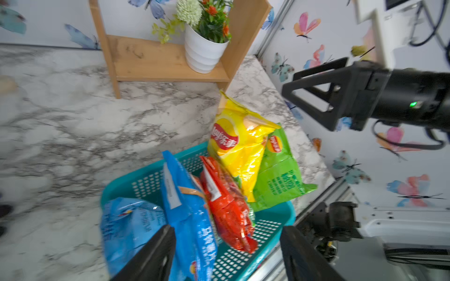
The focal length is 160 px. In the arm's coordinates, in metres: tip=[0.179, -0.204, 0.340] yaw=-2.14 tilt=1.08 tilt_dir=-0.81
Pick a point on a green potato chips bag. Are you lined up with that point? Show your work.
Green potato chips bag: pixel (279, 185)
Where the gripper would land if lowered straight down: (184, 240)
Offset right in the image: about 0.196 m
Offset up in the image: about 0.100 m
Image right, in the arm's axes = (cos(yaw), sin(yaw)) = (cos(-2.14), sin(-2.14)) = (-0.539, -0.842)
Image up, in the arm's axes = (-sin(yaw), cos(yaw)) = (0.842, -0.539)
Move = offset right * image right + offset up * image up = 0.196 * (-0.539, -0.842) + 0.100 * (0.842, -0.539) = (-0.021, -0.219) m
New position = tip + move = (0.179, -0.204) + (-0.021, -0.219) = (0.158, -0.423) m
Length of the move = sqrt((-0.021)^2 + (-0.219)^2) = 0.220 m
Lined up (within 0.02 m)? 0.220 >= 0.02, so no
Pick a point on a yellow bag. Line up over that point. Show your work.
Yellow bag: pixel (241, 129)
Where the gripper would land if lowered straight down: (184, 240)
Offset right in the image: about 0.078 m
Offset up in the image: about 0.168 m
Image right, in the arm's axes = (cos(yaw), sin(yaw)) = (cos(-2.14), sin(-2.14)) = (-0.539, -0.842)
Image up, in the arm's axes = (-sin(yaw), cos(yaw)) = (0.842, -0.539)
Move = offset right * image right + offset up * image up = 0.078 * (-0.539, -0.842) + 0.168 * (0.842, -0.539) = (0.099, -0.156) m
New position = tip + move = (0.179, -0.204) + (0.099, -0.156) = (0.278, -0.360) m
Length of the move = sqrt(0.099^2 + (-0.156)^2) = 0.185 m
Already lined up (within 0.02 m)? 0.185 >= 0.02, so no
